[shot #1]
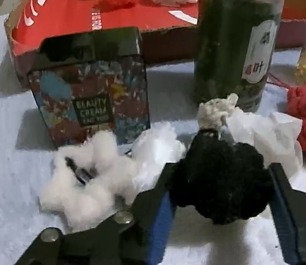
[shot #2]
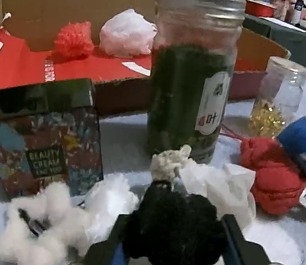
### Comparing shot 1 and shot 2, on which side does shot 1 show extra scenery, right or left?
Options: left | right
left

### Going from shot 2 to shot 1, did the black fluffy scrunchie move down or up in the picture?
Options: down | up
up

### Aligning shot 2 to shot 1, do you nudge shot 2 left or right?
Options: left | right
right

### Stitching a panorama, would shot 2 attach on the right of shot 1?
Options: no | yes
yes

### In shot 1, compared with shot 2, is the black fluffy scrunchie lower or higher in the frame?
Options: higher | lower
higher

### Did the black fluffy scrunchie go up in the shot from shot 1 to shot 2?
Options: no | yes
no

